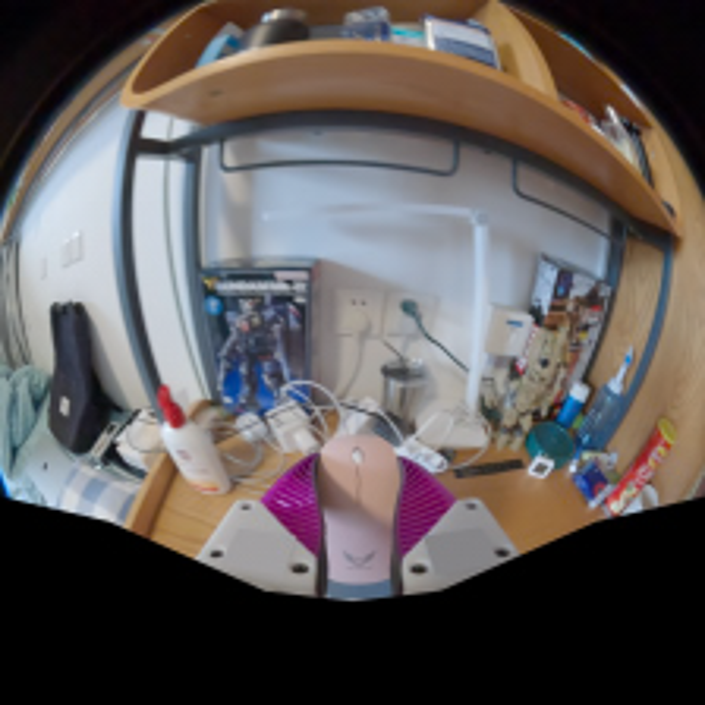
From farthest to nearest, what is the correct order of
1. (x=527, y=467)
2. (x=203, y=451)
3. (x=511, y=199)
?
1. (x=527, y=467)
2. (x=511, y=199)
3. (x=203, y=451)

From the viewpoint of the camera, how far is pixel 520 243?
1.394 ft

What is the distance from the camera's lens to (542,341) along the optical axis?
0.37 m

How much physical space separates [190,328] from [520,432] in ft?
2.36

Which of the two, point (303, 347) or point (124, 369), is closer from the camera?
point (303, 347)

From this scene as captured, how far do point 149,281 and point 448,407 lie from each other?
0.73 m

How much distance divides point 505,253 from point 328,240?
32.7cm

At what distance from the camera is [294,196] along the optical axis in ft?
1.33

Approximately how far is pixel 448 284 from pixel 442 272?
2.7cm

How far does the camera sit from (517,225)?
0.41 m

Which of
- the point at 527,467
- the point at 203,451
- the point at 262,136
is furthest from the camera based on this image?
the point at 527,467

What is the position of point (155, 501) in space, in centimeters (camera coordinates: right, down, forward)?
(-32.9, 25.1, 31.1)

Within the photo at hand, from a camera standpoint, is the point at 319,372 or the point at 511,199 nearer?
the point at 511,199

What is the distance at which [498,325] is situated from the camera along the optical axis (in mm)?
458

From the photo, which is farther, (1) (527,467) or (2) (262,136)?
(1) (527,467)

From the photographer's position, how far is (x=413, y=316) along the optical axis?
0.49 meters

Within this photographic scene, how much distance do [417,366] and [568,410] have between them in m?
0.39

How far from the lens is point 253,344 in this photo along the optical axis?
449 mm

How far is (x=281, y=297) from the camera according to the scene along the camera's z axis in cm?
40.7

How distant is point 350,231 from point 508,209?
0.978 ft

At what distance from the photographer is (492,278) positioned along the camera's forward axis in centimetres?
46.3

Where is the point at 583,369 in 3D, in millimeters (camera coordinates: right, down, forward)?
(544, 43, 472)

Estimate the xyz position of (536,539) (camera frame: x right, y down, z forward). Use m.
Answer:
(0.303, 0.311, 0.285)
